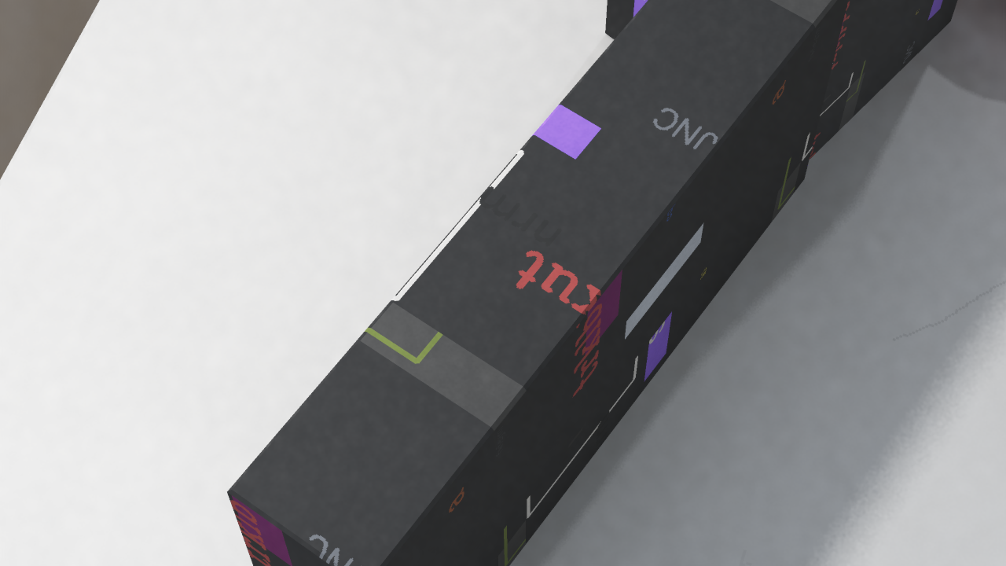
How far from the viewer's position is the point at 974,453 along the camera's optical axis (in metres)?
0.482

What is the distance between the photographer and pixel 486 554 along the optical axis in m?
0.440

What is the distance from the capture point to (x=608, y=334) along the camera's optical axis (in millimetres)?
427

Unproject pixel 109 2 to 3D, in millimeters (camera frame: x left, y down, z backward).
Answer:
(117, -83, -555)

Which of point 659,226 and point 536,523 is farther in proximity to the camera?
point 536,523

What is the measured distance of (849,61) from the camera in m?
0.495

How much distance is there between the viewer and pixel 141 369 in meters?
0.496

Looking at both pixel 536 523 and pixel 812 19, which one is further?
pixel 536 523

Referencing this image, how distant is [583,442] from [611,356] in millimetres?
33

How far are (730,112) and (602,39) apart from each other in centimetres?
12.8

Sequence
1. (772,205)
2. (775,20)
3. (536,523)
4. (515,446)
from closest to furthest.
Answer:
(515,446) → (775,20) → (536,523) → (772,205)

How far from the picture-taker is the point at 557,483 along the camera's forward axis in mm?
463

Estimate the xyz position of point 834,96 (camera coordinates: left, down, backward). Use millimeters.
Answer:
(-89, -50, -505)

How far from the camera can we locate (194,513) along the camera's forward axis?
47.6 centimetres

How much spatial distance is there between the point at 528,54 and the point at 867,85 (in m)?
0.098

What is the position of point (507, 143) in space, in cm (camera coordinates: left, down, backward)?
(-0.1, -4.0, -53.0)

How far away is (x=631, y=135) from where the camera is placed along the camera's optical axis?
0.422 m

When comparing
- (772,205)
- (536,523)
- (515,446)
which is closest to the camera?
(515,446)

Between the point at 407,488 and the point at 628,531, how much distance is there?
0.107 meters

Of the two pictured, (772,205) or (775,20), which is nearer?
(775,20)

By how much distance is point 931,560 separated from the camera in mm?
468

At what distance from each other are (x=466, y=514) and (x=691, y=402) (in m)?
0.104

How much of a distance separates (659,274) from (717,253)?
0.046m
